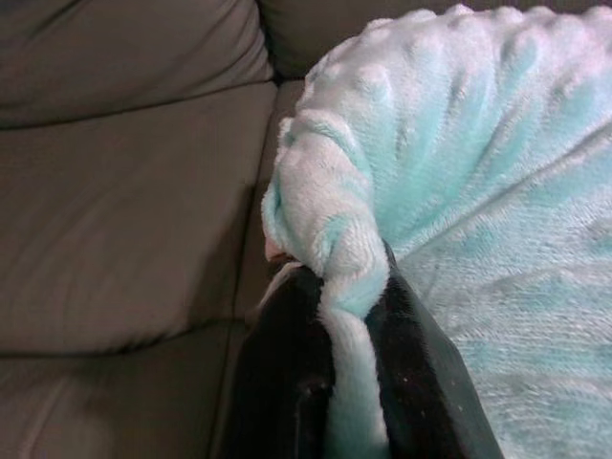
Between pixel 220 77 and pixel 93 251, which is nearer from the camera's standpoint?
pixel 93 251

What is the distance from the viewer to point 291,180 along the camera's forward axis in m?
0.087

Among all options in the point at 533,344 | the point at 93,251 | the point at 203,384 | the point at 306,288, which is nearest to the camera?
the point at 306,288

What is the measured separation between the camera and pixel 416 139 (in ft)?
0.355

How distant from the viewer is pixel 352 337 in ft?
0.199

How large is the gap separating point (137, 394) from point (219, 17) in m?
0.378

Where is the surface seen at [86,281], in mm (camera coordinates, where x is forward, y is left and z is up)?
(355, 205, -47)

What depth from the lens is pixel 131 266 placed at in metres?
0.356

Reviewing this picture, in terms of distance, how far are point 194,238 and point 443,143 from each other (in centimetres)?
29.1

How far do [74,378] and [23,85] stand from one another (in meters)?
0.343

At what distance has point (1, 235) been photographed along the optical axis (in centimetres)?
39.9

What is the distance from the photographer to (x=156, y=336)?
1.083 feet

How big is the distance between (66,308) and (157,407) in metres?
0.132

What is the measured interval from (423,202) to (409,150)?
0.016 meters

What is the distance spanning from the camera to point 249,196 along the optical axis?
383mm

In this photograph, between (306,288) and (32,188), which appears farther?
(32,188)

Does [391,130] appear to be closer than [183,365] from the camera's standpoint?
Yes

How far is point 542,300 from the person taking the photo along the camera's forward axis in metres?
0.094

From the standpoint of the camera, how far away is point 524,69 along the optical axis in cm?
11.3

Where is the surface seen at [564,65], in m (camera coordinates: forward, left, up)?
(0.115, -0.074, 0.048)

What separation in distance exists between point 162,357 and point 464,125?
0.300 meters

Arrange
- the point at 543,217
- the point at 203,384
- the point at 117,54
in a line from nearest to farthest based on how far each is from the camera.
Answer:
the point at 543,217 < the point at 203,384 < the point at 117,54

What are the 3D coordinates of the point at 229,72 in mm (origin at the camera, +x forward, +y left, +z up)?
(451, 95, 181)
